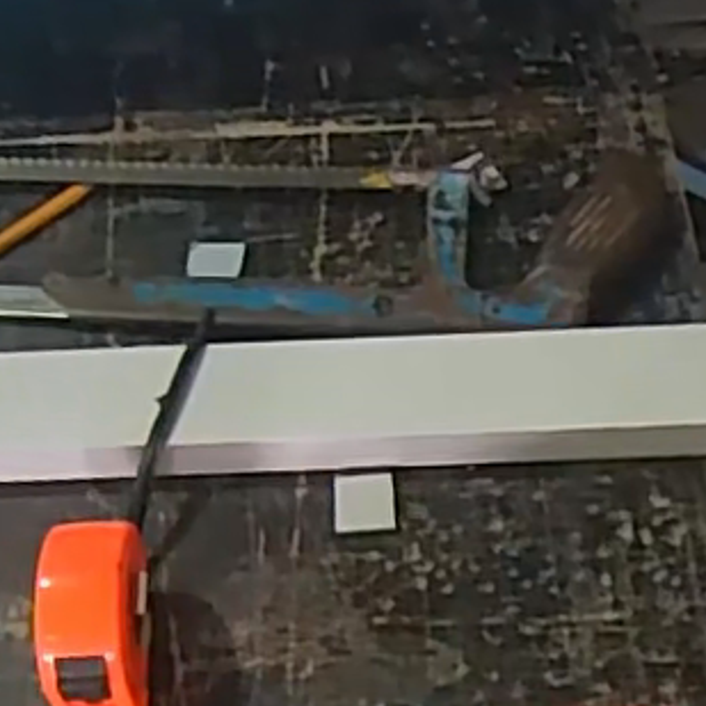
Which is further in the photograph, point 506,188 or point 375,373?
point 506,188

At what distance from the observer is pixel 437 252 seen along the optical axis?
621mm

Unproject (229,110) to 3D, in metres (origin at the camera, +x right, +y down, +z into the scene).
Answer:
(-0.067, -0.132, 0.708)

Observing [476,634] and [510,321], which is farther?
[510,321]

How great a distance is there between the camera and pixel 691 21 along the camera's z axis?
184.8 cm

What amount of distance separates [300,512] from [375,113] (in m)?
0.243

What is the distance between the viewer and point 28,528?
1.805 ft

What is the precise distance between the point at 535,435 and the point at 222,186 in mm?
217

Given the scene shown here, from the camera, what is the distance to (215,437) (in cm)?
54.8

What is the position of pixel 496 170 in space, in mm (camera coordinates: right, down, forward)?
(73, -93, 660)

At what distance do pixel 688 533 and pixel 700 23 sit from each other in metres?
1.461

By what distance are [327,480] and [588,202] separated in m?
0.186

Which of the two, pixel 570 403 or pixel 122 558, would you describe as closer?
pixel 122 558

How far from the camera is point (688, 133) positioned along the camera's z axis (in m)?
1.819

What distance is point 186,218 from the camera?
25.79 inches

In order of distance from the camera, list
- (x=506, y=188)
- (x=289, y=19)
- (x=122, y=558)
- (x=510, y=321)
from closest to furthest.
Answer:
(x=122, y=558) → (x=510, y=321) → (x=506, y=188) → (x=289, y=19)

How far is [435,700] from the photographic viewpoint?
50.4 cm

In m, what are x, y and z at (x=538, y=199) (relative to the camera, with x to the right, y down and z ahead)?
(0.092, -0.076, 0.650)

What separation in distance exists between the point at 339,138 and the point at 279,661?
0.289 metres

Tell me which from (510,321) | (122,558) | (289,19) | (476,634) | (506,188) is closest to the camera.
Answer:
(122,558)

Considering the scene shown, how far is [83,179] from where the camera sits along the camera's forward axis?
0.664 metres

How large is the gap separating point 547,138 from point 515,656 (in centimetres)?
28.4

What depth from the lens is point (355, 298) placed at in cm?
60.8
